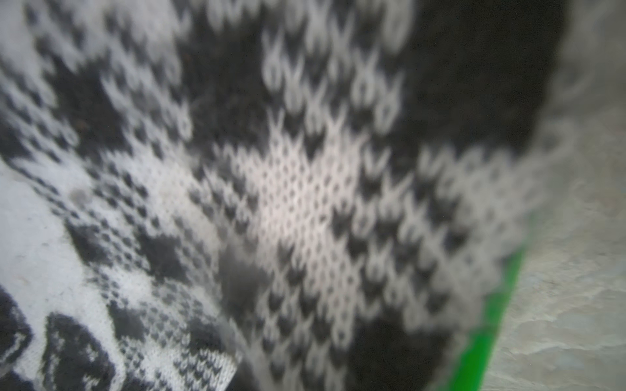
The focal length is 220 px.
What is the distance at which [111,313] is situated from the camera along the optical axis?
4.42 inches

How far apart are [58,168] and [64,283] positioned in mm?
54

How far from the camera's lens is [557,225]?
0.401 ft

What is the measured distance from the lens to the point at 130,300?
0.340ft

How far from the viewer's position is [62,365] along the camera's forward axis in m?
0.106

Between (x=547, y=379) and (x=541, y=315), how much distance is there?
0.040 meters

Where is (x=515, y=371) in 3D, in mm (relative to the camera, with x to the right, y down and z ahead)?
(137, 104, 143)

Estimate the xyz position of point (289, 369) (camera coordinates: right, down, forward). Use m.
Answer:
(-0.009, 0.083, 0.116)

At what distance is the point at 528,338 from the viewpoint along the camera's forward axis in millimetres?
138

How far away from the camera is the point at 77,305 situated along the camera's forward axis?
0.106m

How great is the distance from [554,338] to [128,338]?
0.803ft

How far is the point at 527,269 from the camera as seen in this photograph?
131mm

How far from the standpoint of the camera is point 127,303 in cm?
10.6

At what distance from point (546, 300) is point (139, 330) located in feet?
0.755
